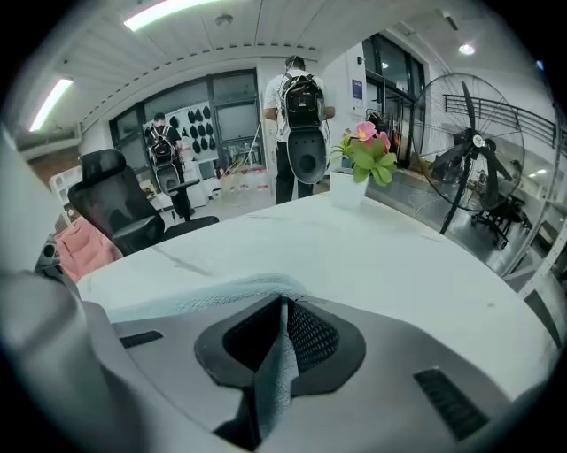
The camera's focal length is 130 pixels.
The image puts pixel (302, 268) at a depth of 14.2cm.
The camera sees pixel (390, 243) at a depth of 16.0cm.
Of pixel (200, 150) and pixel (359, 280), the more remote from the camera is pixel (200, 150).
